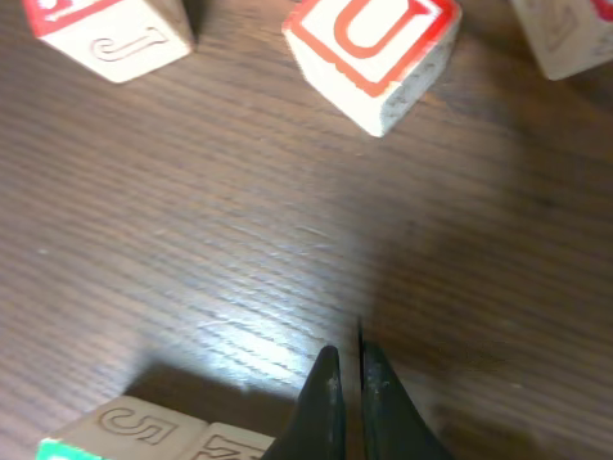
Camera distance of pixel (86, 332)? Approximately 13.6cm.
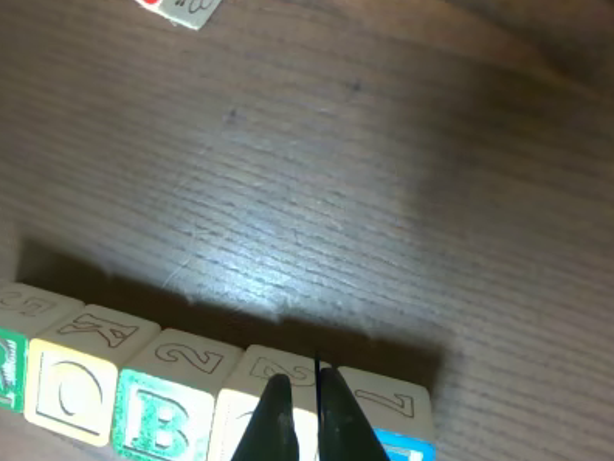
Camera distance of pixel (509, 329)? Approximately 15.2cm.
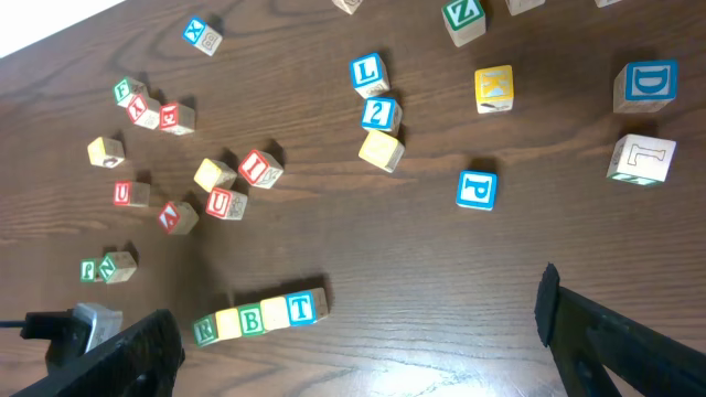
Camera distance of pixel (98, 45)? Approximately 56.0cm.
